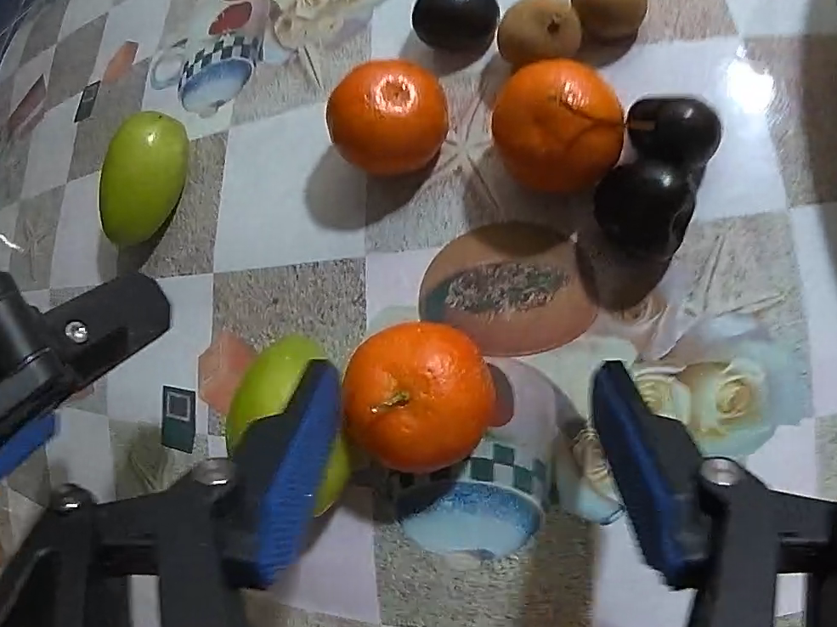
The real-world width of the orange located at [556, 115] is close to 37 millimeters.
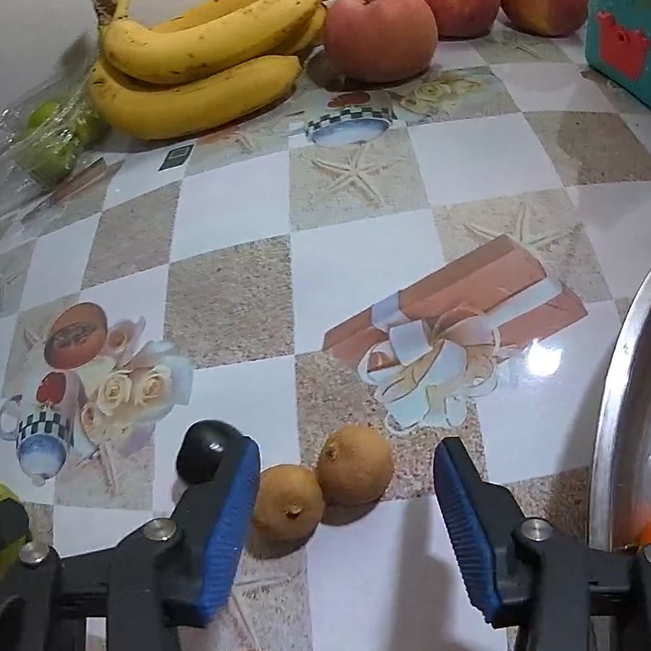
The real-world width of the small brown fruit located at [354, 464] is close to 24 millimeters.
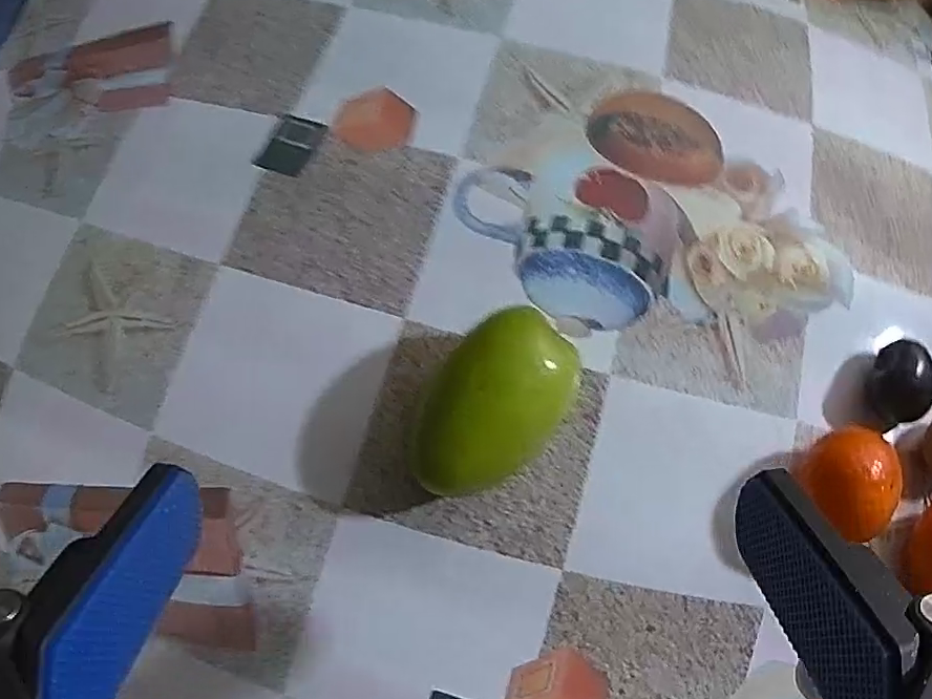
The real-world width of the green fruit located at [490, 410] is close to 34 millimeters.
